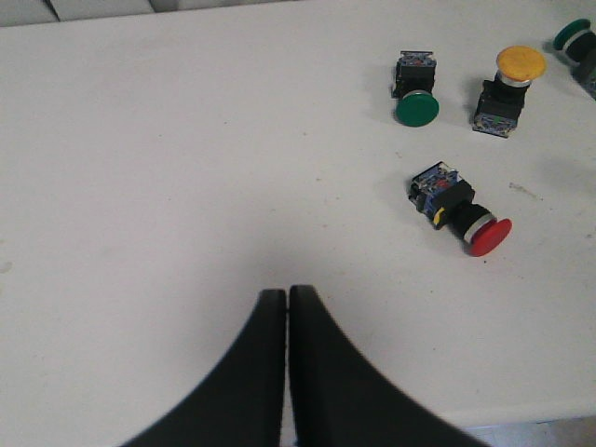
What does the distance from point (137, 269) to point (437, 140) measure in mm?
293

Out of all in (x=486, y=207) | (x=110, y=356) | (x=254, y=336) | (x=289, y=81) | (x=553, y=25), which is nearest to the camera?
(x=254, y=336)

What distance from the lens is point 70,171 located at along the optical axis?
432 mm

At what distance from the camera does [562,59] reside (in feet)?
1.619

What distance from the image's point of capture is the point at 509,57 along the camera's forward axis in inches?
15.11

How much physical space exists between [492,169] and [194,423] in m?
0.405

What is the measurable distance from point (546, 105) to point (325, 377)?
0.472 metres

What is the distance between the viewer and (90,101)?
1.577ft

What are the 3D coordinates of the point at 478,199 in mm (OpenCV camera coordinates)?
(155, -3, 397)

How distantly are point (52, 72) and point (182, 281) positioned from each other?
30.8 centimetres

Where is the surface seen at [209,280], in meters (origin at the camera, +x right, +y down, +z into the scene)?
(-0.071, 0.061, 0.362)

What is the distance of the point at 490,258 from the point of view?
1.203 feet

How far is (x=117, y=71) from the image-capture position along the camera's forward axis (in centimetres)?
50.3

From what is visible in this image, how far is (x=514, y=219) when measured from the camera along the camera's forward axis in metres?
0.387

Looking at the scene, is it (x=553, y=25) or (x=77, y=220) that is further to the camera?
(x=553, y=25)

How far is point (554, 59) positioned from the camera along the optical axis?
1.619ft

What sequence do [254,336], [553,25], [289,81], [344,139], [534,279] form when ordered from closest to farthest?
[254,336], [534,279], [344,139], [289,81], [553,25]

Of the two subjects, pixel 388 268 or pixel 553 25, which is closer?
pixel 388 268

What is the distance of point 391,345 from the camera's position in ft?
1.079

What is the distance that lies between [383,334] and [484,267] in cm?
10.1

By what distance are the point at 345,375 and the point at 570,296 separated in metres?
0.340

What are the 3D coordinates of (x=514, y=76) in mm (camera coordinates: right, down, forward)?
(179, -104, 380)

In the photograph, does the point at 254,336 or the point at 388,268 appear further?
the point at 388,268
